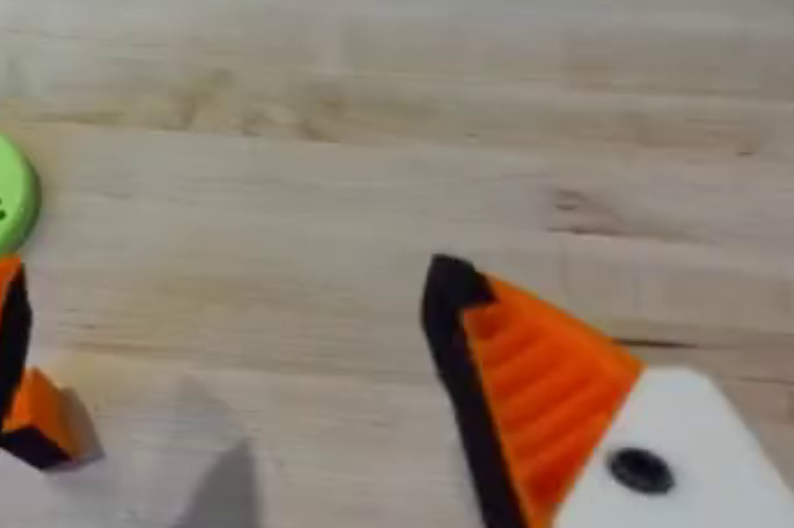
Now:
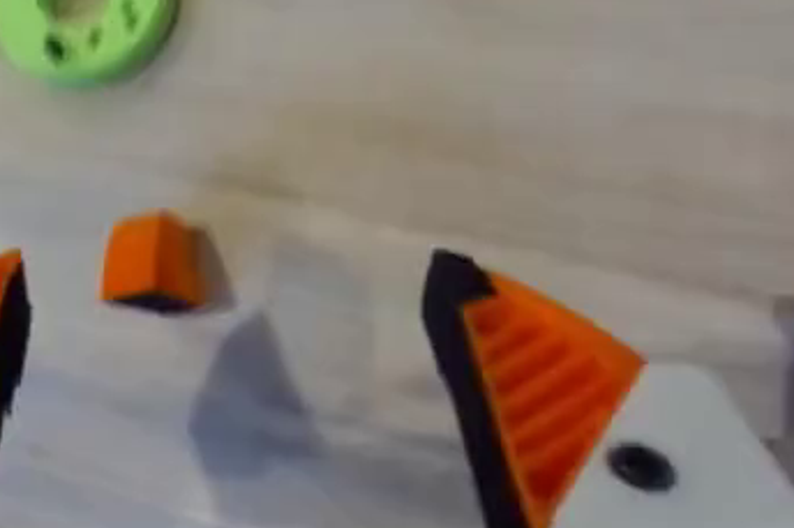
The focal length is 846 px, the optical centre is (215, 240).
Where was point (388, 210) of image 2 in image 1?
[232, 353]
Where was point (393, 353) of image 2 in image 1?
[249, 476]
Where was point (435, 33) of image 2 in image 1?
[253, 208]
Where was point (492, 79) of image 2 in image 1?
[302, 240]
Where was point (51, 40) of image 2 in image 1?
out of view
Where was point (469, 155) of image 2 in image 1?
[292, 302]
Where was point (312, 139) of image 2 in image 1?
[162, 301]
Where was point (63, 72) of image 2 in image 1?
out of view
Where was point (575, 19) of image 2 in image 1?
[359, 190]
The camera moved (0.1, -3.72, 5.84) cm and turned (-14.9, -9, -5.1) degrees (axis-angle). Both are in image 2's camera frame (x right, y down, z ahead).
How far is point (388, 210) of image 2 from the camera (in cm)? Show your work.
In image 1: (232, 353)
Lens distortion: small
With the camera's turn undone = (232, 353) rotated by (14.9, 9, 5.1) degrees = (367, 139)
Shift in y = 139 - 210 = -71 px
Pixels from centre = 139 - 240 = -101 px
Depth = (focal length × move down - pixels from centre × move ahead) / shift = (846 × (-3.72) - (-101) × 5.84) / (-71) = (-3147.12 - (-589.84)) / (-71) = -2557.28 / (-71) = 36.0 cm
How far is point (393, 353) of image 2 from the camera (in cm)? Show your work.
In image 1: (249, 476)
Lens distortion: small
With the camera's turn undone = (249, 476) rotated by (14.9, 9, 5.1) degrees = (370, 260)
Shift in y = 260 - 353 = -93 px
Pixels from centre = 260 - 240 = 20 px
Depth = (focal length × move down - pixels from centre × move ahead) / shift = (846 × (-3.72) - 20 × 5.84) / (-93) = (-3147.12 - 116.8) / (-93) = -3263.92 / (-93) = 35.1 cm
